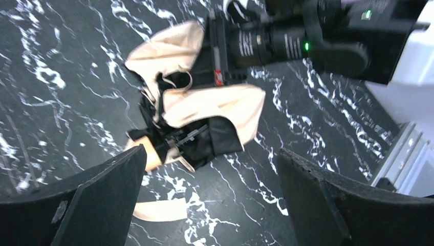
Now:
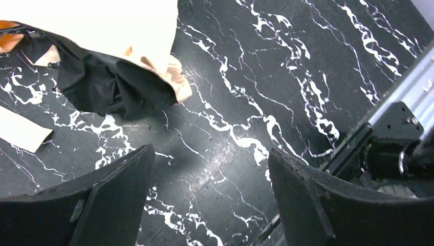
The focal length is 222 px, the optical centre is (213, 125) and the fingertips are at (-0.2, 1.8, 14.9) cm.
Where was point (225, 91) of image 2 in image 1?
[272, 173]
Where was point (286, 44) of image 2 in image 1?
[309, 137]
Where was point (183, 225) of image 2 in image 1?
out of view
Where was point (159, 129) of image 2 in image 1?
[229, 203]
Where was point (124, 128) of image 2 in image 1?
[205, 203]
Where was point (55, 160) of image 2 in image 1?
[156, 230]
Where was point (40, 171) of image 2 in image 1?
[145, 240]
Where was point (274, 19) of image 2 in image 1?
[300, 119]
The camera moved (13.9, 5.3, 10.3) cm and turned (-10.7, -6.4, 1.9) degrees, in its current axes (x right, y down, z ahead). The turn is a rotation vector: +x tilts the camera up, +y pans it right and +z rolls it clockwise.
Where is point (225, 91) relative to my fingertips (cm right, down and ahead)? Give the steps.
Same point in image 1: (272, 173)
Lens distortion: small
Corrected for the turn = (272, 173) rotated by (10.7, 6.4, -1.9) degrees = (299, 129)
Shift in x = 299 − 225 = 74 px
Pixels from centre = 299 − 213 = 86 px
Depth = (focal length × move right − pixels from centre × move ahead) / shift = (222 × 13.9 − 86 × 10.3) / 74 = (3085.8 − 885.8) / 74 = 2200 / 74 = 29.7 cm
Right of the camera ≈ 1.7 cm
Down from the camera ≈ -4.4 cm
From the fingertips = (right, down, depth) − fingertips = (1.7, -4.4, 29.7) − (-0.2, 1.8, 14.9) = (1.9, -6.2, 14.8) cm
If I closed now, would that point be between the fingertips? no
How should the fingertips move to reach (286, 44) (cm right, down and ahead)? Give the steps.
Same point in image 1: (309, 137)
Lens distortion: small
Corrected for the turn = (309, 137) rotated by (10.7, 6.4, -1.9) degrees = (341, 91)
Shift in x = 341 − 286 = 55 px
Pixels from centre = 341 − 213 = 128 px
Depth = (focal length × move right − pixels from centre × move ahead) / shift = (222 × 13.9 − 128 × 10.3) / 55 = (3085.8 − 1318.4) / 55 = 1767.4 / 55 = 32.1 cm
Right of the camera ≈ 10.8 cm
Down from the camera ≈ -11.8 cm
From the fingertips = (right, down, depth) − fingertips = (10.8, -11.8, 32.1) − (-0.2, 1.8, 14.9) = (11.0, -13.6, 17.2) cm
If I closed now, would that point be between the fingertips? no
